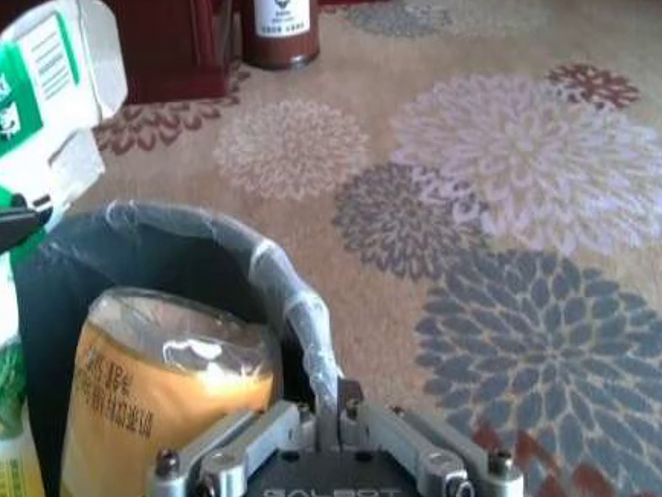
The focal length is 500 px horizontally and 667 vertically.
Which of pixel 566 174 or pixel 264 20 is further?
pixel 264 20

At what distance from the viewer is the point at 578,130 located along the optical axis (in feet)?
3.596

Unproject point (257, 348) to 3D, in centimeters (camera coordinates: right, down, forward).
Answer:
(-2.6, 2.6, 17.5)

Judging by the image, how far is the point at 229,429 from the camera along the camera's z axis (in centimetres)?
13.9

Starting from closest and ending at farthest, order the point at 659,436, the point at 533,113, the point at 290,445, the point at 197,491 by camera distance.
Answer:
1. the point at 197,491
2. the point at 290,445
3. the point at 659,436
4. the point at 533,113

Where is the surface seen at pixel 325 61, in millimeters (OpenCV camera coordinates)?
(-17, -382, 1345)

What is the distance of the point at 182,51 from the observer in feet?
3.868

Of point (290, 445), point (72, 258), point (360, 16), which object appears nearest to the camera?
point (290, 445)

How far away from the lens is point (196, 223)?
23.5 cm

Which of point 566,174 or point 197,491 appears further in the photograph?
point 566,174

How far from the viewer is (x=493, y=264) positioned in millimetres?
821

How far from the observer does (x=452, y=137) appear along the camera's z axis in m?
1.081

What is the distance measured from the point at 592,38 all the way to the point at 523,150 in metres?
0.587

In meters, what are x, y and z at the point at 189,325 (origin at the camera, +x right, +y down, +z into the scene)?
(-0.050, 0.020, 0.171)

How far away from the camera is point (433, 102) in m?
1.187

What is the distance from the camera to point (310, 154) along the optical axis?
1041 millimetres

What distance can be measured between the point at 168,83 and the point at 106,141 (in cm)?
20.2

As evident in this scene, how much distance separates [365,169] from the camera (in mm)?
1000

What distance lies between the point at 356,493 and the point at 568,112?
1187 millimetres

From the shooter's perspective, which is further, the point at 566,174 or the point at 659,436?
the point at 566,174

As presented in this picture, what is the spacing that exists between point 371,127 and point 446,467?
3.363ft

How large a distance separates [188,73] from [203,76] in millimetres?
38

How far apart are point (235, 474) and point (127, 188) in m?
0.932
